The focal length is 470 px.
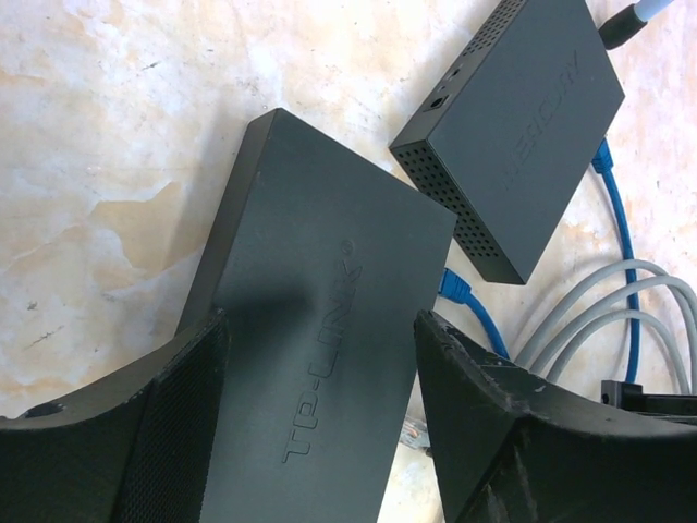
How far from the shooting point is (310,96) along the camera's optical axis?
0.200 m

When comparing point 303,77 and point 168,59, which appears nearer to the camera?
point 168,59

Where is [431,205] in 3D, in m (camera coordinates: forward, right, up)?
(0.209, 0.036, 0.025)

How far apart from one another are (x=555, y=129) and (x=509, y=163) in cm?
4.7

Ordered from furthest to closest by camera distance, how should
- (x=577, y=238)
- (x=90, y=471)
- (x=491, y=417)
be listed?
(x=577, y=238) > (x=491, y=417) > (x=90, y=471)

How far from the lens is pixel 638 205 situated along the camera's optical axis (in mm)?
382

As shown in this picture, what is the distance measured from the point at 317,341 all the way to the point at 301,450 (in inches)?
1.59

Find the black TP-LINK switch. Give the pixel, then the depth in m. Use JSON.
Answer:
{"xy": [319, 274], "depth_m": 0.174}

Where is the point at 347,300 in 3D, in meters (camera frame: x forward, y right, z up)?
(0.182, 0.000, -0.015)

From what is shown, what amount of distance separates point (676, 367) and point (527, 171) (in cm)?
29.0

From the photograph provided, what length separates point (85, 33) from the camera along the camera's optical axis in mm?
148

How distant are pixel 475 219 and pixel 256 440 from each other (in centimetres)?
14.2

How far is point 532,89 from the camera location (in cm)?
25.1

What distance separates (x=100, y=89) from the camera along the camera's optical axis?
15.1 cm

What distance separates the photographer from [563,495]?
0.206 ft

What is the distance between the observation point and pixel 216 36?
0.174m

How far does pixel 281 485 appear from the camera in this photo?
16.7 cm

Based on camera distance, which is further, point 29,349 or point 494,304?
point 494,304
